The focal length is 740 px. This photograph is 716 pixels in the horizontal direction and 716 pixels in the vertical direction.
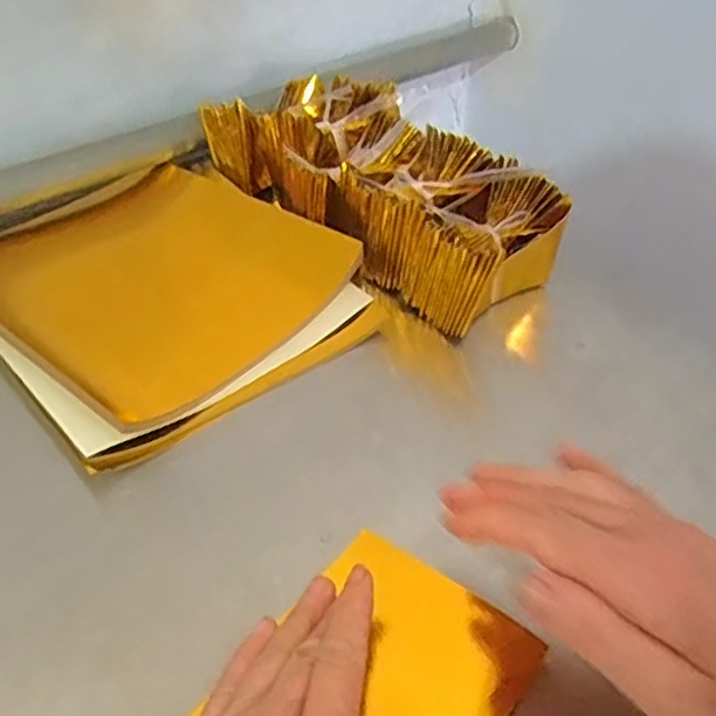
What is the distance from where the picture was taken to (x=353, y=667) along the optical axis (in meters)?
0.301

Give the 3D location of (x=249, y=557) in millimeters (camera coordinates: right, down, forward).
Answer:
(-55, 102, 377)

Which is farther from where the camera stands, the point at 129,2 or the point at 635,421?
the point at 129,2

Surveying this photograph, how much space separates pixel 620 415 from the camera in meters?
0.437

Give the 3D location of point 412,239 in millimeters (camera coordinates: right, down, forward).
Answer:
(35, -77, 482)

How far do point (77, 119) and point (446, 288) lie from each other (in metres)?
0.370

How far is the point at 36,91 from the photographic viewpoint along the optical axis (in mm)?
604

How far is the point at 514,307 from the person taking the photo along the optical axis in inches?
21.09

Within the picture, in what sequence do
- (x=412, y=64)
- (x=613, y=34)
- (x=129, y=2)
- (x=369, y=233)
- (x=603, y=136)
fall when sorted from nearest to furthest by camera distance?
(x=369, y=233), (x=129, y=2), (x=613, y=34), (x=603, y=136), (x=412, y=64)

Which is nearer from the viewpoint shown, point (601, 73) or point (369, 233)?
point (369, 233)

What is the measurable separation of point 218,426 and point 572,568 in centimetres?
22.9

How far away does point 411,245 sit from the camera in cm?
48.6

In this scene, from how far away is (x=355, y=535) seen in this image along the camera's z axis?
0.386m

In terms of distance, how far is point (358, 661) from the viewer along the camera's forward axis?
30.3 cm

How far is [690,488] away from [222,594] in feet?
0.860

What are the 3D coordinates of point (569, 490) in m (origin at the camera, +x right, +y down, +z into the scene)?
(0.088, 0.055, 0.307)

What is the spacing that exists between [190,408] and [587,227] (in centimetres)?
59.8

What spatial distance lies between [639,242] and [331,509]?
22.84 inches

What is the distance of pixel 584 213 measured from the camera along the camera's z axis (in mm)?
867

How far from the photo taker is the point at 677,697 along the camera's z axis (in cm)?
24.9

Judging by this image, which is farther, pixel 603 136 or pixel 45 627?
pixel 603 136

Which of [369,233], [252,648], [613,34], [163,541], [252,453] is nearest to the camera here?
[252,648]

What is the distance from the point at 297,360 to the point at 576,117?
0.512 m
